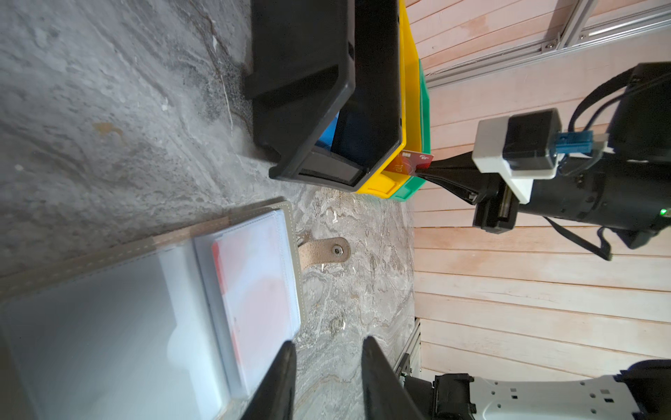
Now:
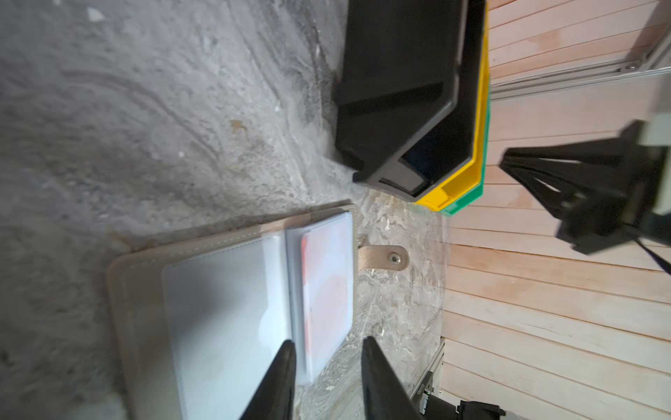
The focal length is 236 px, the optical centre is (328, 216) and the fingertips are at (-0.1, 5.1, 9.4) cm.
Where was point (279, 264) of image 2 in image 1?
[187, 276]
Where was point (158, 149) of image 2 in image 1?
out of view
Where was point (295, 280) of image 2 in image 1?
[213, 291]
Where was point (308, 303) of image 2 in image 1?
[231, 312]
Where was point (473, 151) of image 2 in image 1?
[402, 135]
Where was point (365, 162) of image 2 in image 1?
[282, 156]
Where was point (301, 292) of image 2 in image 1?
[220, 302]
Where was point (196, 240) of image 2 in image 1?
[57, 265]
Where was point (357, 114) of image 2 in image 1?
[274, 107]
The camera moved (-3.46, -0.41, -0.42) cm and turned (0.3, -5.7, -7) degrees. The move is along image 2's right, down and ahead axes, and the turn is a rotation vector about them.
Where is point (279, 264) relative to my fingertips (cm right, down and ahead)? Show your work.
Same point in image 1: (187, 276)
Lens distortion: small
With the camera's turn undone = (187, 276) rotated by (-0.3, 5.7, 7) degrees = (211, 259)
Shift in x = 211 - 279 = -68 px
Pixels from centre = 211 - 328 = -117 px
Depth = (focal length × move right - pixels from centre × move ahead) / shift = (236 × (-3.46) - (-117) × (-0.42)) / (-68) = (-816.56 - 49.14) / (-68) = -865.7 / (-68) = 12.7 cm
Right of the camera ≈ -2.6 cm
Down from the camera ≈ 2.4 cm
From the fingertips = (right, down, depth) - fingertips = (-2.6, 2.4, 12.7) - (-0.1, 5.1, 9.4) = (-2.5, -2.7, 3.3) cm
Would the fingertips close on that exact spot? no
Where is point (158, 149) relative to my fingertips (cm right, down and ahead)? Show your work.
Same point in image 1: out of view, so can't triangulate
Depth ≈ 8.6 cm
Right of the camera = (x - centre x) × depth / focal length = (158 - 328) × 8.6 / 236 = -6.2 cm
Down from the camera = (y - centre y) × depth / focal length = (149 - 216) × 8.6 / 236 = -2.4 cm
From the fingertips = (right, down, depth) - fingertips = (-6.2, -2.4, 8.6) - (-0.1, 5.1, 9.4) = (-6.1, -7.5, -0.8) cm
Would the fingertips close on that exact spot? no
